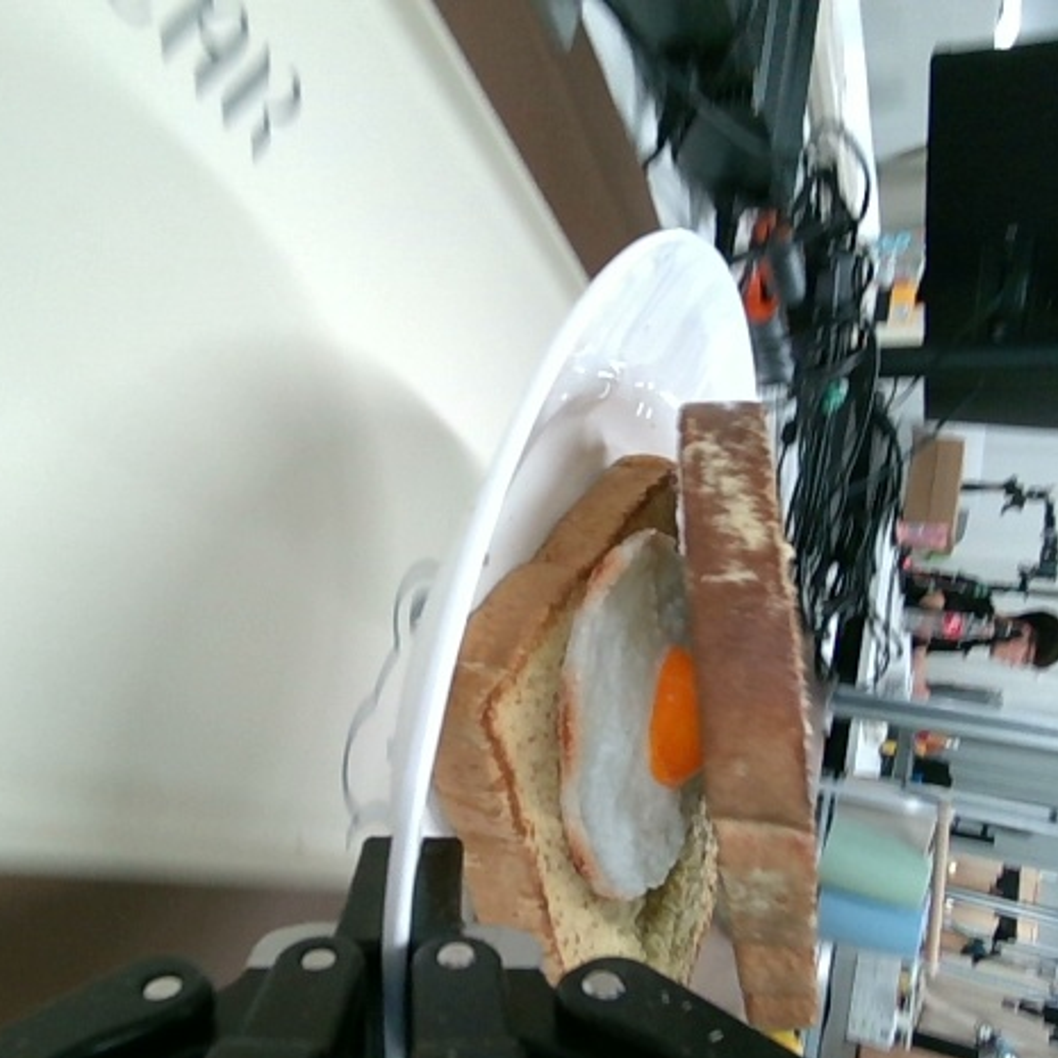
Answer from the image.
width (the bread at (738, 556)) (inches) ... 0.7
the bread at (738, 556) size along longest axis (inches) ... 5.0
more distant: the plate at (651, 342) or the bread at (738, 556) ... plate
